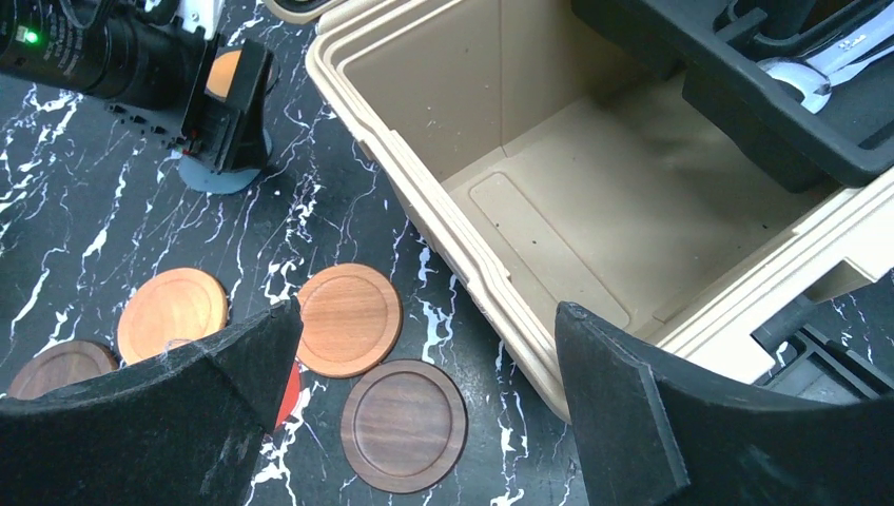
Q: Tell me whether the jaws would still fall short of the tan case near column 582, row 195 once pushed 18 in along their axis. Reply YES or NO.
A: NO
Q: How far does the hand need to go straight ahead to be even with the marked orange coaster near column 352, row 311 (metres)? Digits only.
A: 0.114
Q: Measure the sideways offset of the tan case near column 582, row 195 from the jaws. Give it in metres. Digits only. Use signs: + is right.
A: 0.121
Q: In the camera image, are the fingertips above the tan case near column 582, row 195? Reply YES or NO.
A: NO
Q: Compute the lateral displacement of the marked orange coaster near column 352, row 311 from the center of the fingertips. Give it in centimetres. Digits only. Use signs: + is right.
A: -6.4
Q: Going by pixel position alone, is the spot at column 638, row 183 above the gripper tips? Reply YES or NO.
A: YES
